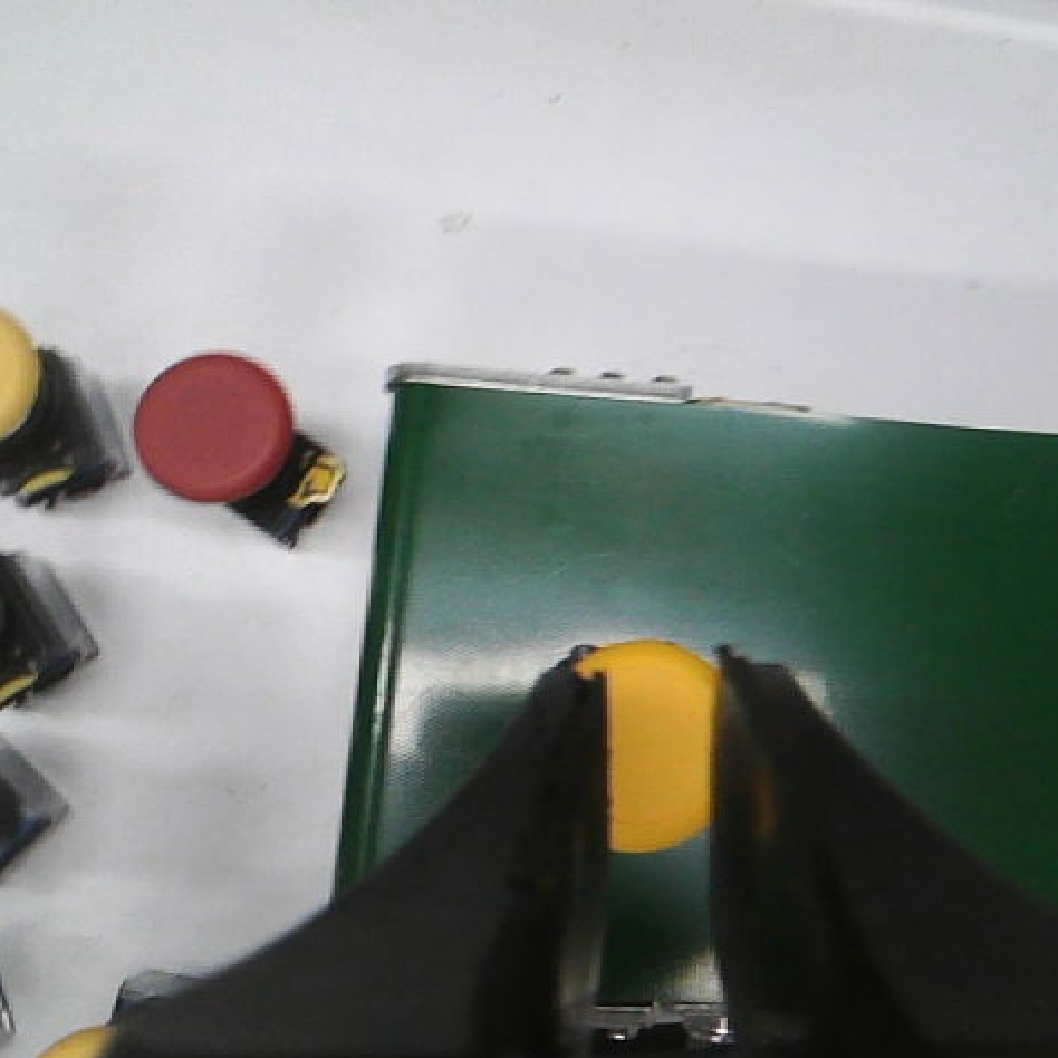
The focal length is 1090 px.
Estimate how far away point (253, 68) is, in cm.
36.8
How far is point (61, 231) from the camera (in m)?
0.351
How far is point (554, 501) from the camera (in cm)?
28.3
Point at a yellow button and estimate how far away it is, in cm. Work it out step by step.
Position in the image: (655, 737)
Edges: (640, 642), (680, 841)
Size in the image = sqrt((680 - 640)^2 + (841 - 642)^2) = 203 px
Physical size ≈ 2.4 cm
Distance = focal length * physical size / size in the image = 1090 * 2.4 / 203 = 12.9 cm
